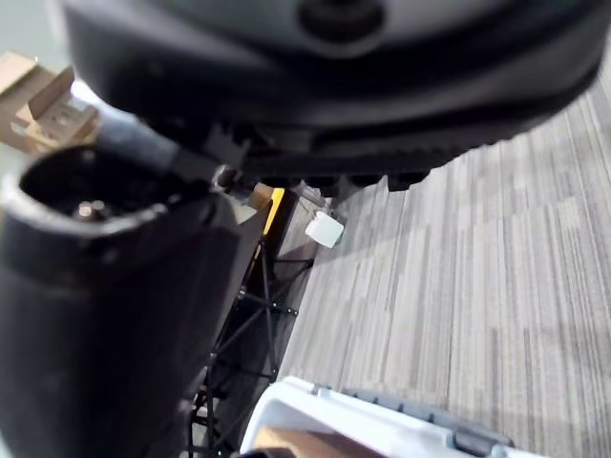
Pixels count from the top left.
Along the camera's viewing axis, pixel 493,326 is 27.0 in out.
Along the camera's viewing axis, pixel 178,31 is 1.7 in out.
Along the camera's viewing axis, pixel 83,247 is 1.7 in out.
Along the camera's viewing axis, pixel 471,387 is 26.4 in out.
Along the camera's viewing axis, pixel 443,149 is 2.5 in out.
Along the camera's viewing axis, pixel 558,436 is 20.0 in out.
